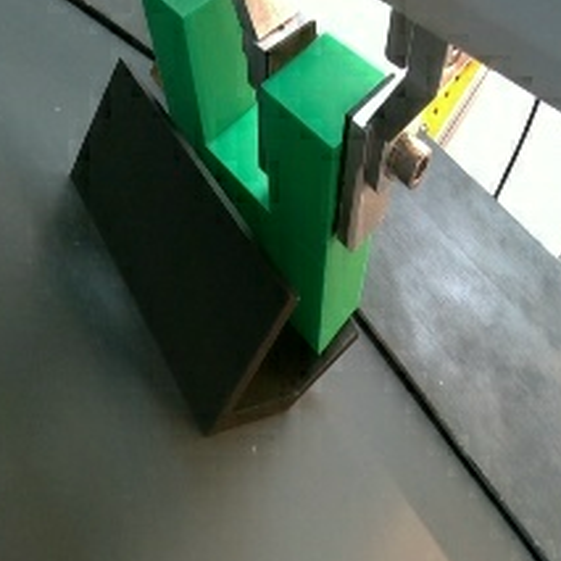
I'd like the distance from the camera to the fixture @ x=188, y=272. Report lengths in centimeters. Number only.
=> 15.1
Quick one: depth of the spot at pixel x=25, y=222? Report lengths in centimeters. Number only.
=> 15.1
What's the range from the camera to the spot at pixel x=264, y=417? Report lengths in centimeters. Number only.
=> 17.3
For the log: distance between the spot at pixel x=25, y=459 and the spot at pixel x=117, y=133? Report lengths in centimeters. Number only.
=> 11.3
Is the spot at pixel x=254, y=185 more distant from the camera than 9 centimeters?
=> Yes
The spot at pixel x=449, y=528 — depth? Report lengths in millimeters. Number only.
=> 222
